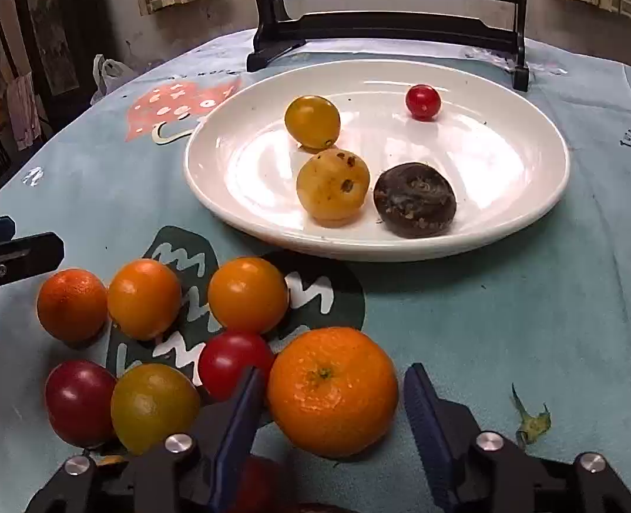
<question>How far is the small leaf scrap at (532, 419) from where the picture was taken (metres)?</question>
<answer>About 0.108 m</answer>
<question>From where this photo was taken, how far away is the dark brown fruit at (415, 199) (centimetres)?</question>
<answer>About 16.8 cm</answer>
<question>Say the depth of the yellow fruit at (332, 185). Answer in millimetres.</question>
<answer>About 174 mm</answer>
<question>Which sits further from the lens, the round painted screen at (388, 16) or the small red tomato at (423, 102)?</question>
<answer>The round painted screen</answer>
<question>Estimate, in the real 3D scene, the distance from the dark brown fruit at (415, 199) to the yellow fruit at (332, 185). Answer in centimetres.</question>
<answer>About 4.1 cm</answer>
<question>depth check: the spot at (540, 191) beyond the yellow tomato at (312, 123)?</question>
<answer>No</answer>
